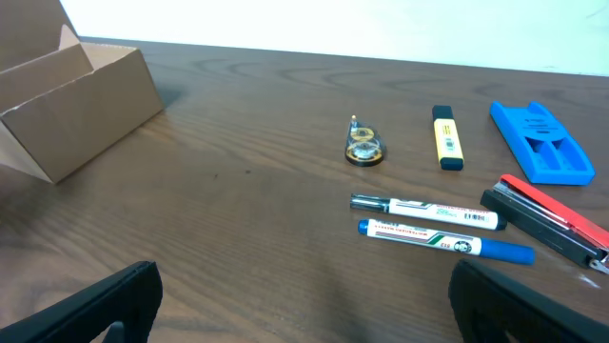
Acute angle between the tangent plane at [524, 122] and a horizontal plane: 2 degrees
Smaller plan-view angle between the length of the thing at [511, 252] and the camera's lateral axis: 15 degrees
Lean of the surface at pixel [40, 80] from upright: 0 degrees
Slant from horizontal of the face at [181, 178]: 0 degrees
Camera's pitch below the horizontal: 41 degrees
